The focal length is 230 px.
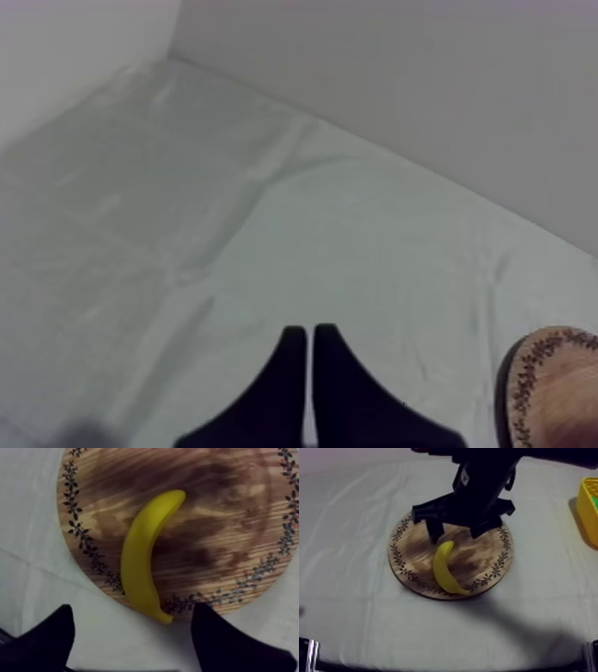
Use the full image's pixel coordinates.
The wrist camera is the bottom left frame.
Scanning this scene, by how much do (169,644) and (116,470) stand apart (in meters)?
0.23

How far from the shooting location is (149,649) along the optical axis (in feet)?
0.96

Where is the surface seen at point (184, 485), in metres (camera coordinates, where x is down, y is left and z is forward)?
(-0.085, -0.040, 0.253)

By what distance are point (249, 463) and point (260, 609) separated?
17.7 cm

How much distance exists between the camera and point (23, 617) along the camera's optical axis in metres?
0.32

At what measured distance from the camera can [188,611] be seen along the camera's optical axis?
263mm

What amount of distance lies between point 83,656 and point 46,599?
0.329 feet

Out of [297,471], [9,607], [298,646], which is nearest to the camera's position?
[297,471]

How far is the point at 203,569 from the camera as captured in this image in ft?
0.86

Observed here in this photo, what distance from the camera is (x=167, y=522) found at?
0.861ft

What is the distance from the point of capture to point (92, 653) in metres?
0.31

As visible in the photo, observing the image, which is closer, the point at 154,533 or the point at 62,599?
the point at 154,533

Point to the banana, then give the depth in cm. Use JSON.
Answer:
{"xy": [144, 555], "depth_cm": 23.9}

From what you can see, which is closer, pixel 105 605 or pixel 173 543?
pixel 173 543

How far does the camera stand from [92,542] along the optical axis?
274 mm

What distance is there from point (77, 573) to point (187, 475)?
0.606 feet

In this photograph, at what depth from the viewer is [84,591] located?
0.30 meters

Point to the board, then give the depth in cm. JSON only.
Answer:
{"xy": [234, 526], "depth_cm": 25.1}

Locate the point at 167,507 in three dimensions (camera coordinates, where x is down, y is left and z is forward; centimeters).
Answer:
(-5.4, -1.9, 23.4)
